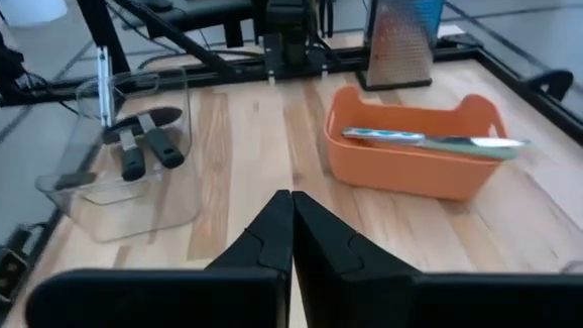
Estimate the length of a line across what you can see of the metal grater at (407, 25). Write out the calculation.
Physical size ≈ 12.0 cm
Endpoints: (367, 20), (437, 30)
Apparent size = √((437 − 367)² + (30 − 20)²) = 71 px
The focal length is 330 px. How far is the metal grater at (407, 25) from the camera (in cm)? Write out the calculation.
Depth = focal length × physical size / apparent size = 330 × 12.0 / 71 = 55.8 cm
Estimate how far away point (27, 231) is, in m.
0.405
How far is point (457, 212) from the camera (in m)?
0.391
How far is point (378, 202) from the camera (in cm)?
41.4
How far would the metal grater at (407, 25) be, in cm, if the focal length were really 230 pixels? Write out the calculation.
Depth = focal length × physical size / apparent size = 230 × 12.0 / 71 = 38.9 cm
